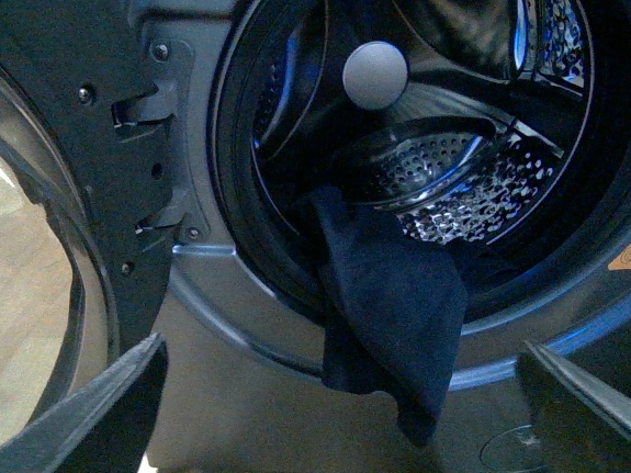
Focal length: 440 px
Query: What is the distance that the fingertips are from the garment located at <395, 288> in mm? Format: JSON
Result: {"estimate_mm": 355}
